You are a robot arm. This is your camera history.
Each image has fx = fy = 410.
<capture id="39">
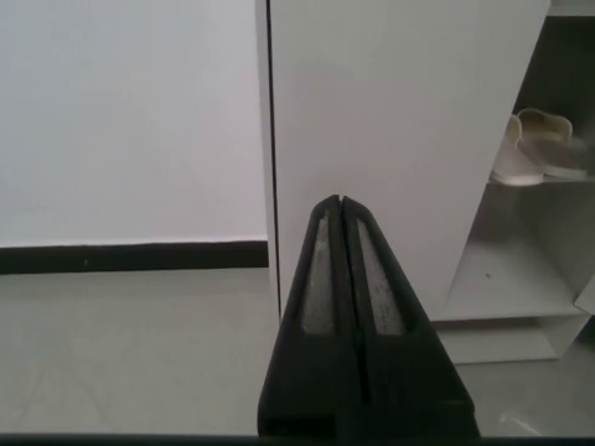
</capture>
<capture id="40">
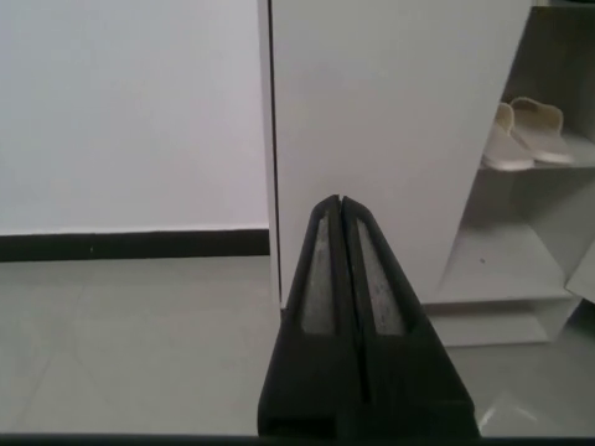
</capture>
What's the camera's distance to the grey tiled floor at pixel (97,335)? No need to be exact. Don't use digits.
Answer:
Eighty-two centimetres
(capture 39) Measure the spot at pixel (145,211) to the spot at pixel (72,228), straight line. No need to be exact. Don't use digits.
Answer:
Seventeen centimetres
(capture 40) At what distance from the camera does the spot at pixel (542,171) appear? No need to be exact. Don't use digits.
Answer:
Eighty centimetres
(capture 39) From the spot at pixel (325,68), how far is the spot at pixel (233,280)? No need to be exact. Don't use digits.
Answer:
Sixty-two centimetres
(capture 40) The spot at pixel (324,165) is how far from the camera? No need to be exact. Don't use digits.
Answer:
Forty-nine centimetres
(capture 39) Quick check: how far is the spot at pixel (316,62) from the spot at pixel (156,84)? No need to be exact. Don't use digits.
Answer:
Forty-one centimetres
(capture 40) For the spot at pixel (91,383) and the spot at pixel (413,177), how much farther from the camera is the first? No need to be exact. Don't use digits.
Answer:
Twenty-three centimetres
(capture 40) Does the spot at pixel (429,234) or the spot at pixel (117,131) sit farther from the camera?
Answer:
The spot at pixel (117,131)
